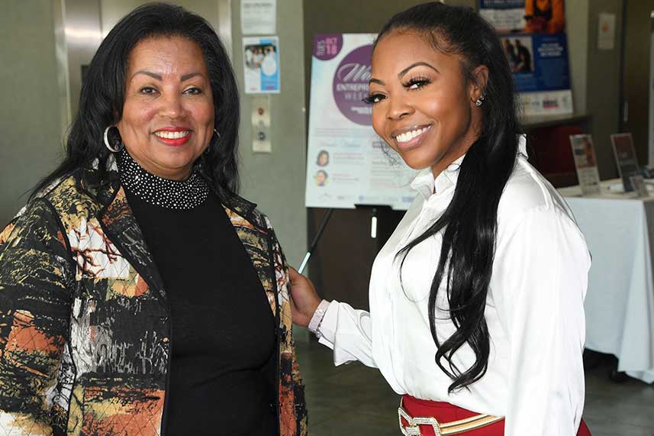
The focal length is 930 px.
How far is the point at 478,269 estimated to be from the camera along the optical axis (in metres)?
1.65

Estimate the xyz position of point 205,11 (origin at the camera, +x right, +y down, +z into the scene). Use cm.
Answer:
(-85, -145, 652)

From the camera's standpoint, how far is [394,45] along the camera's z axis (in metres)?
1.80

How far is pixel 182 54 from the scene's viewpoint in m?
1.92

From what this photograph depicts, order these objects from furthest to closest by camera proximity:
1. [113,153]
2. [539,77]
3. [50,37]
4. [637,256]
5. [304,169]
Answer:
[539,77], [50,37], [304,169], [637,256], [113,153]

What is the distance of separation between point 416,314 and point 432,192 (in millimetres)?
280

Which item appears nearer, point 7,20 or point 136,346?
point 136,346

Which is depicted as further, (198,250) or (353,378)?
(353,378)

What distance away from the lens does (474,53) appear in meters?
1.80

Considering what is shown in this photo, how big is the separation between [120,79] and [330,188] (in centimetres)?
389

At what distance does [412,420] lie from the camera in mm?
1838

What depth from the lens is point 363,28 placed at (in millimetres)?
6484

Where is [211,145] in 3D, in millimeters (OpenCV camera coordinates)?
(-275, -172, 2196)

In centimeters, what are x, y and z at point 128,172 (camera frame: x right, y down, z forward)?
(-42, -9, 195)

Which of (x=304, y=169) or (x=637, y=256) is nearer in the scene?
(x=637, y=256)

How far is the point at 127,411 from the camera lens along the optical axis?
172 centimetres

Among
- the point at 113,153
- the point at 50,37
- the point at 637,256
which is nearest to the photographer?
the point at 113,153

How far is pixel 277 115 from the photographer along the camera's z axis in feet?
20.3

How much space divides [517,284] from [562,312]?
9 centimetres

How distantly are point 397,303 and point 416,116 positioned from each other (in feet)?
1.19

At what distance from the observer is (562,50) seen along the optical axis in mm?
8918

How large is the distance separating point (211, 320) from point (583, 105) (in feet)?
26.0

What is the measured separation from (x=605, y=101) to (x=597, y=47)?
0.58 m
